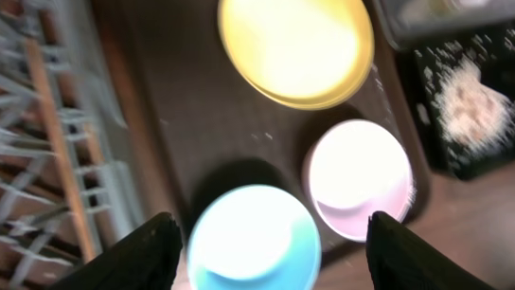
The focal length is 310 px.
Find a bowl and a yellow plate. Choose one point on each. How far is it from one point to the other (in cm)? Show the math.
Bowl: at (254, 245), depth ≈ 31.3 cm
Yellow plate: at (296, 32), depth ≈ 36.3 cm
Difference across the image ≈ 23.6 cm
Depth difference = 36.3 - 31.3 = 5.0 cm
Total distance = sqrt(difference across the image^2 + depth difference^2) = sqrt(23.6^2 + 5.0^2) = 24.1 cm
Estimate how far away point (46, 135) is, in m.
0.27
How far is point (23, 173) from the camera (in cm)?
26.1
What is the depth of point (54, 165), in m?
0.27
